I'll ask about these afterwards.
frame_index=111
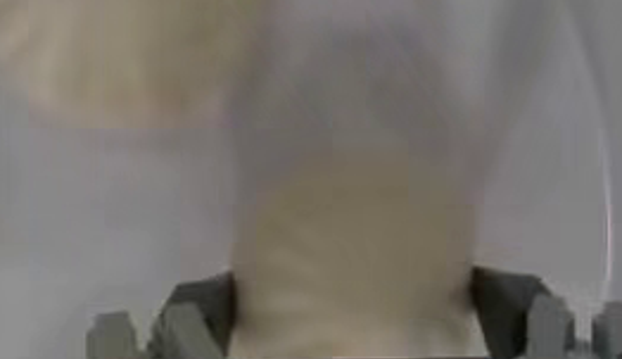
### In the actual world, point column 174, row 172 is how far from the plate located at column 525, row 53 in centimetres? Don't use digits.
twelve centimetres

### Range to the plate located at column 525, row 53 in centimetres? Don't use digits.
twenty-four centimetres

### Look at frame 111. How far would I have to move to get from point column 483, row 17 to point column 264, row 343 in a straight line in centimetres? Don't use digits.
twelve centimetres

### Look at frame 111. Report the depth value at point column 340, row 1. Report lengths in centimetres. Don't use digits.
twenty-four centimetres

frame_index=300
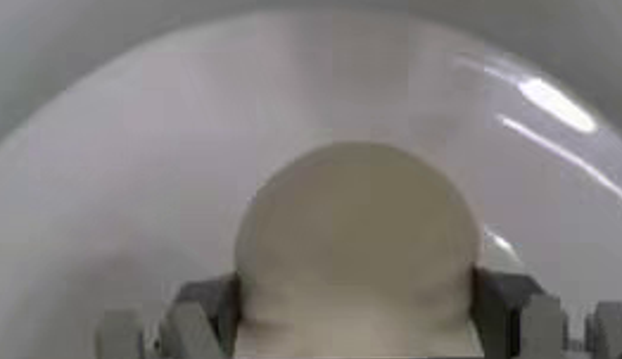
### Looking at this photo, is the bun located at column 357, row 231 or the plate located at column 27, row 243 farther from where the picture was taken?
the plate

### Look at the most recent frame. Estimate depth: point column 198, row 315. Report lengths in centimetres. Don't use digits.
eighteen centimetres

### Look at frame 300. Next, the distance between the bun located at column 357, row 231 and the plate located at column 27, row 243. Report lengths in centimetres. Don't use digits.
thirteen centimetres

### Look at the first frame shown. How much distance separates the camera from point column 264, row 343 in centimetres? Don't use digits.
twenty-two centimetres

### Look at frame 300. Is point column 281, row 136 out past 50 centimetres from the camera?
no

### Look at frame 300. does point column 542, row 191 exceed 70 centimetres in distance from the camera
no

